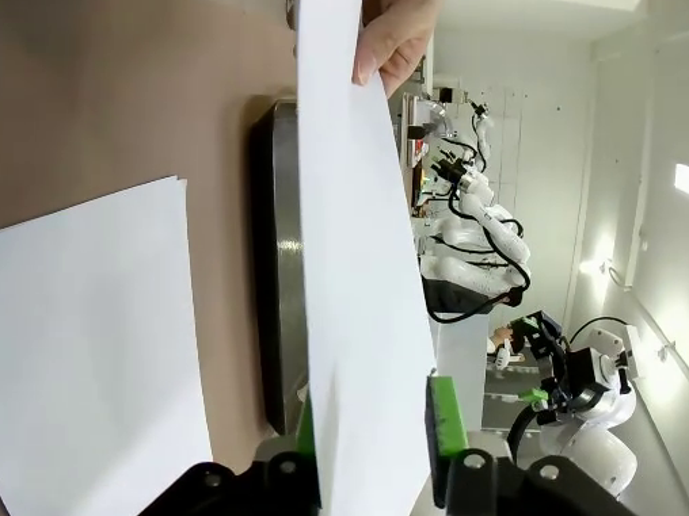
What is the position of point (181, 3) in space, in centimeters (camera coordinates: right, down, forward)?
(-11.9, -18.2, 30.6)

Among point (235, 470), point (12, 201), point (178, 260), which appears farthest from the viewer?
point (235, 470)

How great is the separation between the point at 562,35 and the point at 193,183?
172.75 inches

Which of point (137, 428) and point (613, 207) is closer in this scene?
point (137, 428)

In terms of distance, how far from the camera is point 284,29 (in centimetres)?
50.2

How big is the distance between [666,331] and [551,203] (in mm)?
1941

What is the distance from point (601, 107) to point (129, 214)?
4344 millimetres

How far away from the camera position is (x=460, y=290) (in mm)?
2371

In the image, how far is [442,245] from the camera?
2.67 meters

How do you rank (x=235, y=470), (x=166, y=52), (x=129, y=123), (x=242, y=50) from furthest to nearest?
(x=235, y=470), (x=242, y=50), (x=166, y=52), (x=129, y=123)

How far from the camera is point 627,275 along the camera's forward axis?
321.6 cm

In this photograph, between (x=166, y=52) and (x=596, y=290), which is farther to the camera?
(x=596, y=290)

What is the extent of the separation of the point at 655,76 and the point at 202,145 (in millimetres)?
3287

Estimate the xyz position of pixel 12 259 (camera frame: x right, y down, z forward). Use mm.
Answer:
(-158, 1, 196)

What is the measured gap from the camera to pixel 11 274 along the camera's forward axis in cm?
19.5

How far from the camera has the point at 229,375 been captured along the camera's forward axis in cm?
45.1

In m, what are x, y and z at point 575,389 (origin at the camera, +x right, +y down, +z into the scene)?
(0.298, 0.171, 0.571)

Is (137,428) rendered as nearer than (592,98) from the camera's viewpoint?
Yes

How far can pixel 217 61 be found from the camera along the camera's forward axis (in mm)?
373

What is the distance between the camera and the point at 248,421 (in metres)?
0.50

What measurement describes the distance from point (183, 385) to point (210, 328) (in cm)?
6.1

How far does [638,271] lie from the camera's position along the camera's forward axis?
10.040ft

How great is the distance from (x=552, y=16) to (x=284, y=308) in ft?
12.27
